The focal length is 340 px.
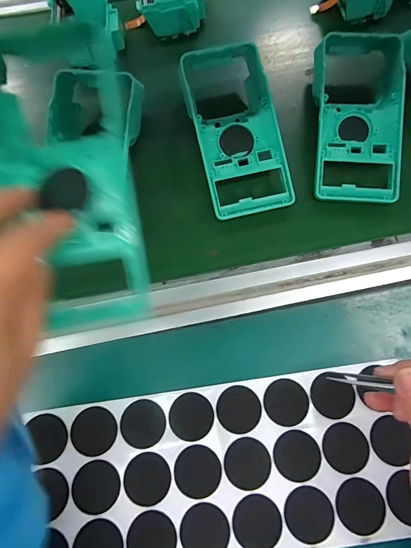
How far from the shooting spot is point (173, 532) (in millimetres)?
242

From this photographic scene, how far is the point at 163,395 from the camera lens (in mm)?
270

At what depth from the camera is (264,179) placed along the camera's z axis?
1.148 feet

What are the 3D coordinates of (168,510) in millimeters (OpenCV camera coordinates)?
(-27, 171, 245)

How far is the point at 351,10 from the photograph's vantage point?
411 mm

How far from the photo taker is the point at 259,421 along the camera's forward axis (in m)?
0.264

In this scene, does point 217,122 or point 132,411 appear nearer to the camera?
point 132,411

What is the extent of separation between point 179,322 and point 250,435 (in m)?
0.107

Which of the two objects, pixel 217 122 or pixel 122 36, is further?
pixel 122 36

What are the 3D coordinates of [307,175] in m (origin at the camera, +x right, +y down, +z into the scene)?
(0.107, -0.103, 0.358)

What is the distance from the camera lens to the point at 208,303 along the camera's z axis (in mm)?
307

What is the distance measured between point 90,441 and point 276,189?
28.1cm

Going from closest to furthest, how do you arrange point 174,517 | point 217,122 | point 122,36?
1. point 174,517
2. point 217,122
3. point 122,36

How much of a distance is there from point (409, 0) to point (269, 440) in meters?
0.549

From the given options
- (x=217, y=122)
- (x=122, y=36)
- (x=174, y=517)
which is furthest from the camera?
(x=122, y=36)

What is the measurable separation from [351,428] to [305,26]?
0.479 m

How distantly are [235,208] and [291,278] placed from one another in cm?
8.7

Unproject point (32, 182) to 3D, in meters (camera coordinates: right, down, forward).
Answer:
(-0.101, -0.053, 0.198)

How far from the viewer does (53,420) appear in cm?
26.2

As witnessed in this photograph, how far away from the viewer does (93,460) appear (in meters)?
0.258

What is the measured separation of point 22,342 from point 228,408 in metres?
0.164

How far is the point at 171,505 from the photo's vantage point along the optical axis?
24.6 centimetres
